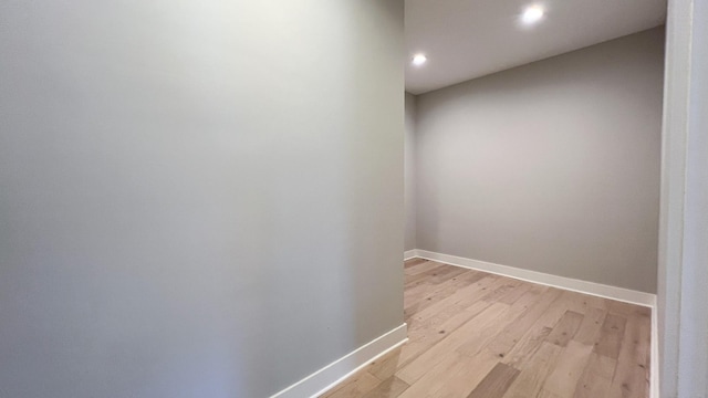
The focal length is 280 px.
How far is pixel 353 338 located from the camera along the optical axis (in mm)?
1592

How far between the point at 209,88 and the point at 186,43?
0.16 m

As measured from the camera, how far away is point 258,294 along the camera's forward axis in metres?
1.21

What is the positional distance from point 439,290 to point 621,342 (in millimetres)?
1320

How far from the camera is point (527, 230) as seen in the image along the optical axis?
117 inches

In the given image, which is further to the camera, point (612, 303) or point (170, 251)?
point (612, 303)

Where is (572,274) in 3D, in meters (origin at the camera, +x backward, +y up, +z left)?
(-2.71, -0.75, -2.15)

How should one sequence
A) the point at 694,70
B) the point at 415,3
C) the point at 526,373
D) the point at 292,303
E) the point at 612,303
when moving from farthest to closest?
the point at 612,303, the point at 415,3, the point at 526,373, the point at 292,303, the point at 694,70

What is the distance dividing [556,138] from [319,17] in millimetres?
2595

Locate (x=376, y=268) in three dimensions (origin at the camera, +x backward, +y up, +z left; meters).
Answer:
(-1.71, -0.43, -0.14)

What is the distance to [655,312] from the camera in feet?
6.90

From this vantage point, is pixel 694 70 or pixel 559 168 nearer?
pixel 694 70

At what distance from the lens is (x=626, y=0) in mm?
1914

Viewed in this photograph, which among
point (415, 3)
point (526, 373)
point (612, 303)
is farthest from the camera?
point (612, 303)

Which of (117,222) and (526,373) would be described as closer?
(117,222)

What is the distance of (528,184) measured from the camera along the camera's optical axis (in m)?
2.93

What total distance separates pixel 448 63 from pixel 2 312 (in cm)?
339

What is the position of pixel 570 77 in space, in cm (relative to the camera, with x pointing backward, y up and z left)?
(-265, 116, -208)

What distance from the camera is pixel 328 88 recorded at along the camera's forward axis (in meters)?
1.43

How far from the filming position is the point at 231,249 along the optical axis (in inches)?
44.4

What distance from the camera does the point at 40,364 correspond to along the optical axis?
793mm

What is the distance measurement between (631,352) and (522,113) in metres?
2.24

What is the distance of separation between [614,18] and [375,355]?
3046 mm
